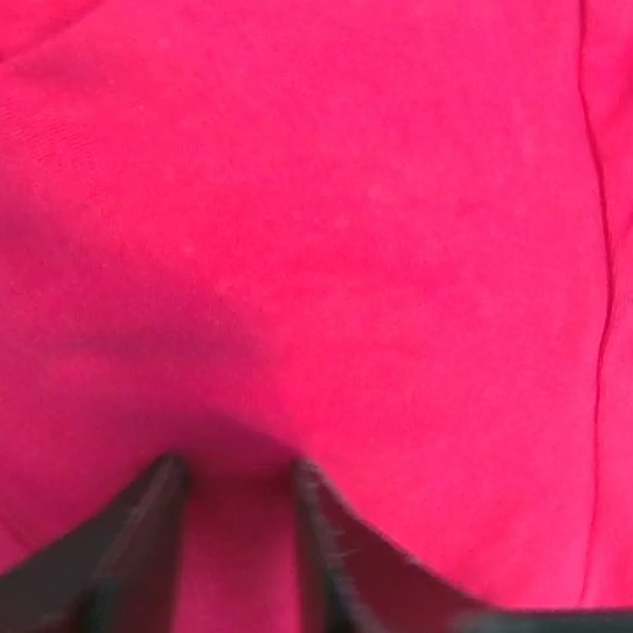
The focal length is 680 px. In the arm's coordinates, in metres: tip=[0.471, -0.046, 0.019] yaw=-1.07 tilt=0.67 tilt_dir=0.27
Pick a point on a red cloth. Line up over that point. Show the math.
Red cloth: pixel (438, 215)
Spot straight below the gripper: (234, 469)
Error right in the image ≈ 0.046 m
Error up in the image ≈ 0.055 m
Image right, in the arm's axes = (cos(yaw), sin(yaw)) = (cos(-1.07), sin(-1.07)) = (0.480, -0.877)
Image up, in the arm's axes = (-sin(yaw), cos(yaw)) = (0.877, 0.480)
Move = error right × image right + error up × image up = 0.046 × (0.480, -0.877) + 0.055 × (0.877, 0.480) = (0.070, -0.014) m
New position = tip + move = (0.471, -0.046) + (0.070, -0.014) = (0.541, -0.060) m
Length of the move = √(0.070² + (-0.014)²) = 0.071 m
Already lined up (within 0.02 m)? 0.071 ≥ 0.02, so no
